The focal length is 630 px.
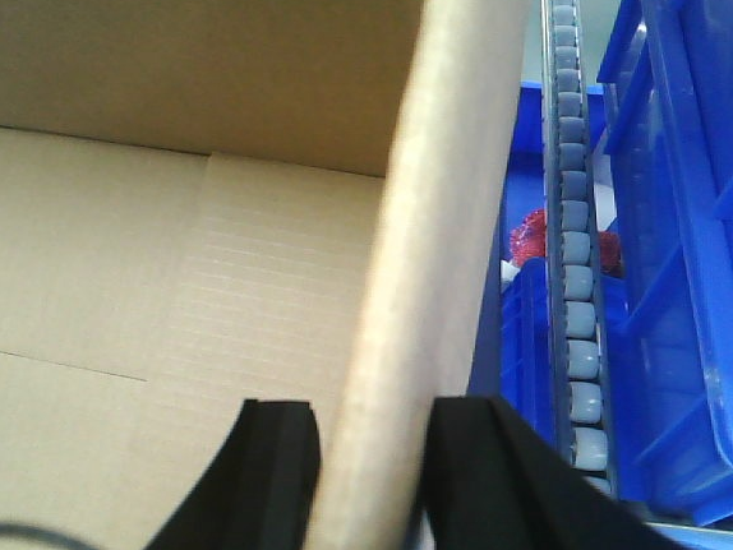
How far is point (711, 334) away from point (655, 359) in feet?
0.401

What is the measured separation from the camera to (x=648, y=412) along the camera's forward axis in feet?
1.425

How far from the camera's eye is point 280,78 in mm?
246

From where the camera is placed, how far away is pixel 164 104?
0.292 metres

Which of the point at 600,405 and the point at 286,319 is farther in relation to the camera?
the point at 600,405

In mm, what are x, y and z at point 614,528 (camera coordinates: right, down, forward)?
(28, 29, 73)

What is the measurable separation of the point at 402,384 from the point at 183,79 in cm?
22.2

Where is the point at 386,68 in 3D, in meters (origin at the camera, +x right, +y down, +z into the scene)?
(0.007, -0.072, 0.219)

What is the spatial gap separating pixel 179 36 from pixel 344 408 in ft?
0.650

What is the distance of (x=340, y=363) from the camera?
0.299m

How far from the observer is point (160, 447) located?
30.3 centimetres

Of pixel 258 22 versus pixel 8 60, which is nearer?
pixel 258 22

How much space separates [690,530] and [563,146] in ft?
1.142

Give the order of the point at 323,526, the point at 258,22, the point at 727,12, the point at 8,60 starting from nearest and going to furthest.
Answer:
1. the point at 323,526
2. the point at 258,22
3. the point at 8,60
4. the point at 727,12

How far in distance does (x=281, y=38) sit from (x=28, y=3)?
96mm

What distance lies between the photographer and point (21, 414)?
12.49 inches

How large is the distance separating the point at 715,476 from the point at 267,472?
33.8cm

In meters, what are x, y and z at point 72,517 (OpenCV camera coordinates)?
(-0.138, 0.114, 0.300)

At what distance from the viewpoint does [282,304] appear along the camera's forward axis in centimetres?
31.1

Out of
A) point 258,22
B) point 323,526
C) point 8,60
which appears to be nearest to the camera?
point 323,526

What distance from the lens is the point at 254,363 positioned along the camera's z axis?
0.304m

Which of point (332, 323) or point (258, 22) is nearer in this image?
point (258, 22)

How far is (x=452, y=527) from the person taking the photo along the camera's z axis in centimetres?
7.8
